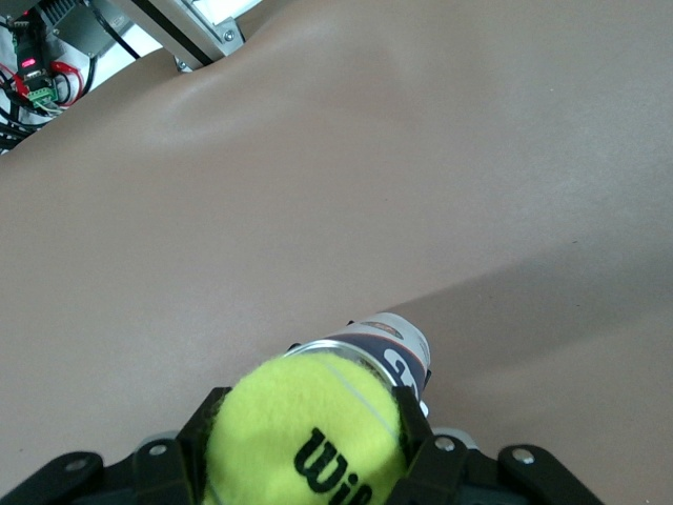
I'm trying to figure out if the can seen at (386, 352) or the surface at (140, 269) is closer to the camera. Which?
The nearer one is the can seen at (386, 352).
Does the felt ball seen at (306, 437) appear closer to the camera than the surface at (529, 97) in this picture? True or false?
true
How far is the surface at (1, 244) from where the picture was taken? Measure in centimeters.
I'd estimate 47.9 cm.
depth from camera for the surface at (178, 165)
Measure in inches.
The depth is 17.0 in.
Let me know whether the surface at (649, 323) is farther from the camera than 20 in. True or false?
false
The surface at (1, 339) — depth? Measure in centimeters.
The depth is 47.5 cm.
